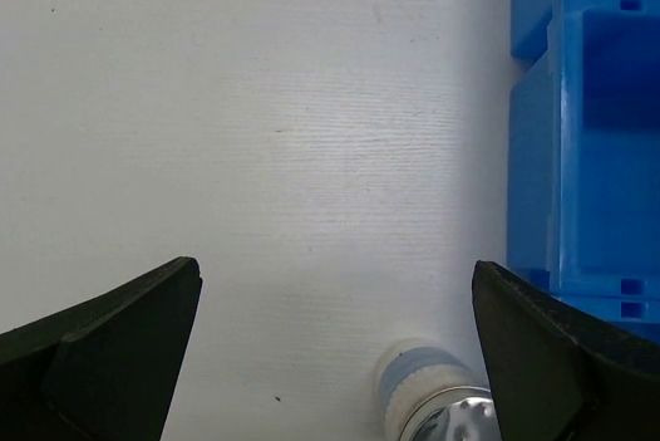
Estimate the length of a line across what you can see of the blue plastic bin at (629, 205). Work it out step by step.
Actual span ≈ 14.5 cm
Edges: (633, 295), (640, 3)
Span in the image = √((640 − 633)² + (295 − 3)²) = 292 px
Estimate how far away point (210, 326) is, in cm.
33.4
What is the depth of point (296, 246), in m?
0.339
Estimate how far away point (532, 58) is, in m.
0.341
